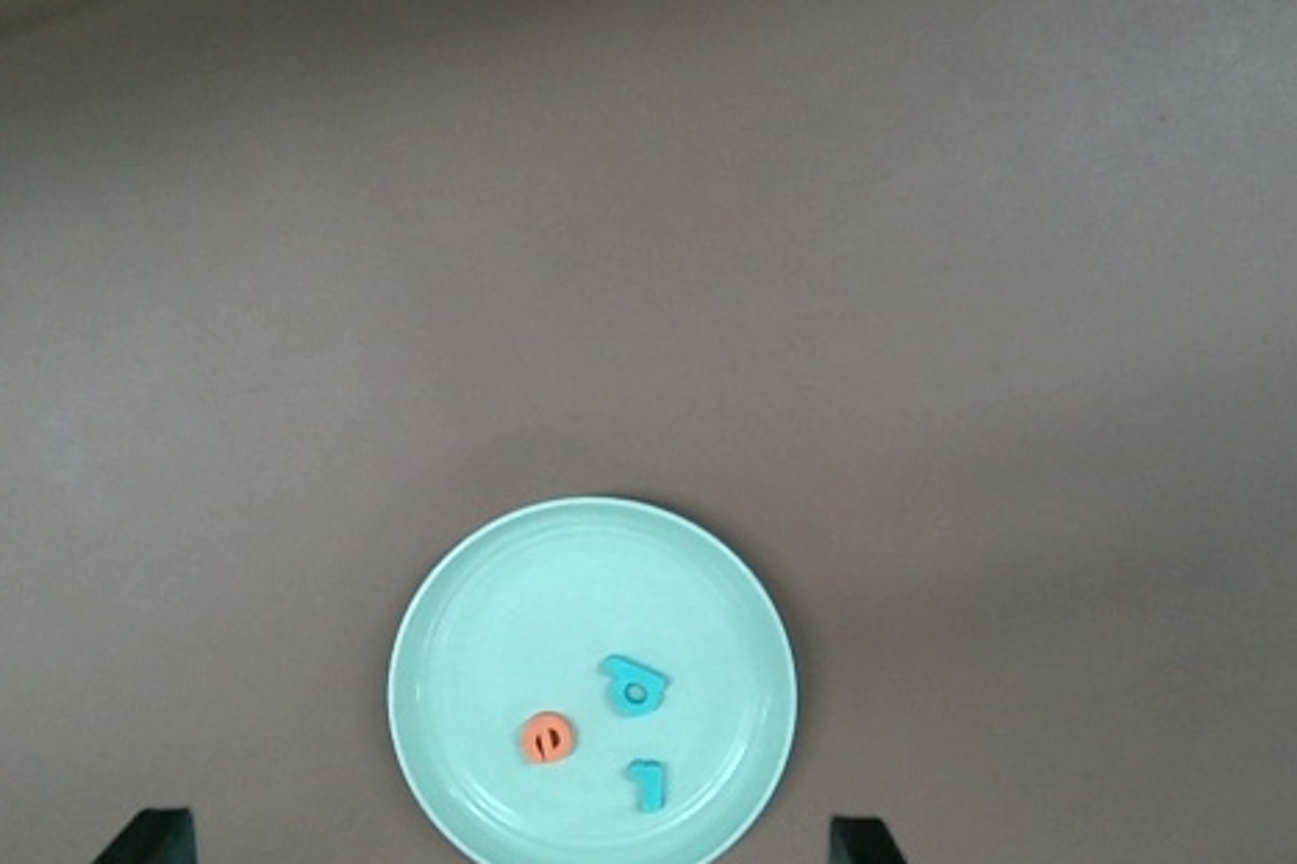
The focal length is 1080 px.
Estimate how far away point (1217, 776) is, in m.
0.535
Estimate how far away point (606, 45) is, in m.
0.528
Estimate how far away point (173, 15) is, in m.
0.536
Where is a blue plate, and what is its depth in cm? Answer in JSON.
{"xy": [601, 612], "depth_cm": 54.0}
